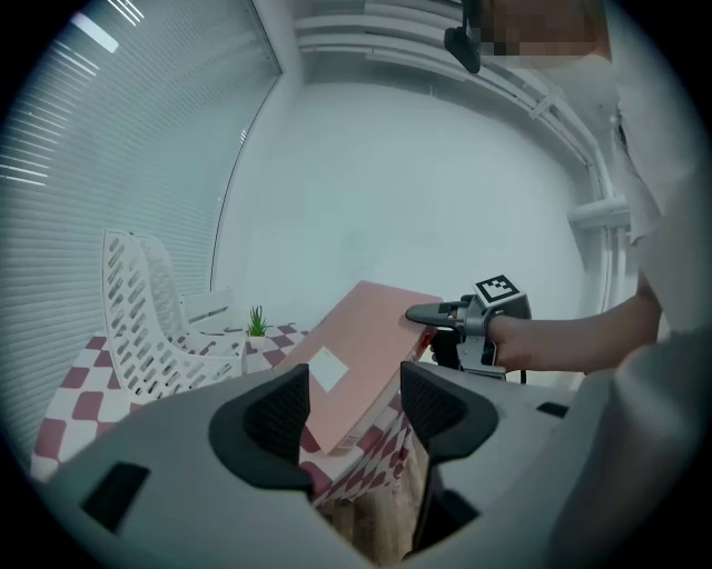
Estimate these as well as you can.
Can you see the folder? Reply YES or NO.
YES

